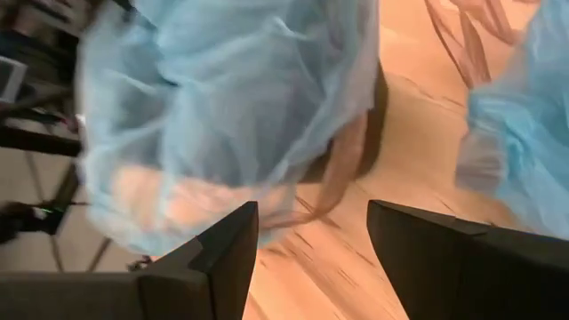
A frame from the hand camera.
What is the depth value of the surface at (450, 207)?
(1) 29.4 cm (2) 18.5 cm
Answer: (1) 29.4 cm
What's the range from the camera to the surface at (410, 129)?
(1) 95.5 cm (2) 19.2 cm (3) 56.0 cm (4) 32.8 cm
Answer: (4) 32.8 cm
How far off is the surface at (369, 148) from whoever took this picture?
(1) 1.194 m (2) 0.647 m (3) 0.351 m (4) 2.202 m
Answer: (3) 0.351 m
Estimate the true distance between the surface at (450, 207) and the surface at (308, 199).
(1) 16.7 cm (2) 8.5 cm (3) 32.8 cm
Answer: (1) 16.7 cm
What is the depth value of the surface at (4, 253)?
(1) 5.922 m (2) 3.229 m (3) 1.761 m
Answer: (2) 3.229 m
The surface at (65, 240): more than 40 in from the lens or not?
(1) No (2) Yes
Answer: (2) Yes
